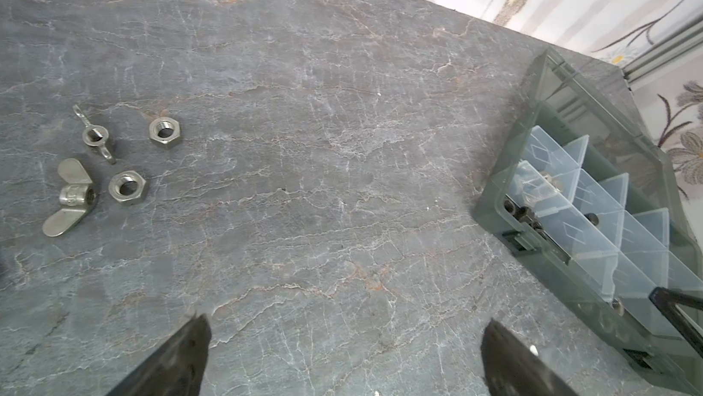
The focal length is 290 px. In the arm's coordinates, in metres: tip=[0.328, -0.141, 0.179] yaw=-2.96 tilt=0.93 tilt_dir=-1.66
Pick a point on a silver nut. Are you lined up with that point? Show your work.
Silver nut: at (128, 185)
Where the gripper would land if it went straight down: (273, 316)
Offset right in the picture: about -0.128 m
Offset up in the picture: about 0.094 m
Picture right, in the arm's axes = (cos(yaw), sin(yaw)) = (cos(-2.96), sin(-2.96)) = (-0.984, -0.181)
Picture up, in the arm's axes = (-sin(yaw), cos(yaw)) = (0.181, -0.984)
Move = offset right * picture right + offset up * picture up = -0.128 * (-0.984, -0.181) + 0.094 * (0.181, -0.984) = (0.143, -0.069) m
Target = tip + move = (0.328, -0.141) + (0.143, -0.069) = (0.471, -0.210) m
Length of the move = sqrt(0.143^2 + (-0.069)^2) = 0.159 m
Lined up (within 0.02 m)? 0.159 >= 0.02, so no
